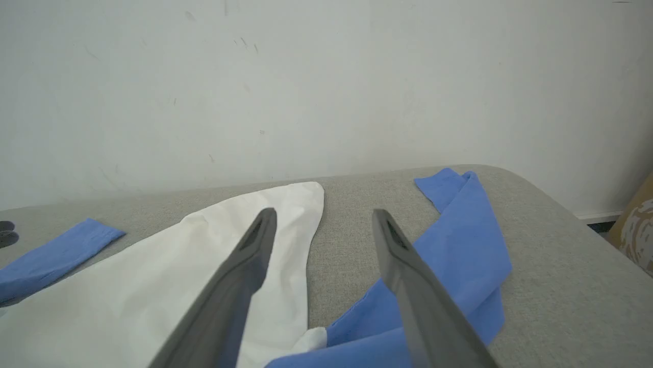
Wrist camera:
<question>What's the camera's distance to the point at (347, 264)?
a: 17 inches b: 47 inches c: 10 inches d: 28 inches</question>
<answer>c</answer>
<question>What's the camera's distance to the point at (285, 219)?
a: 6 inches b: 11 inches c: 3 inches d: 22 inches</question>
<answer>b</answer>
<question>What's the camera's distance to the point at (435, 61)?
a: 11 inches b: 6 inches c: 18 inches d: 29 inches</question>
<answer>c</answer>
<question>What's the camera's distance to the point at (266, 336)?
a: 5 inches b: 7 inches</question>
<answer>b</answer>
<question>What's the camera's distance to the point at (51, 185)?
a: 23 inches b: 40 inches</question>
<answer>a</answer>
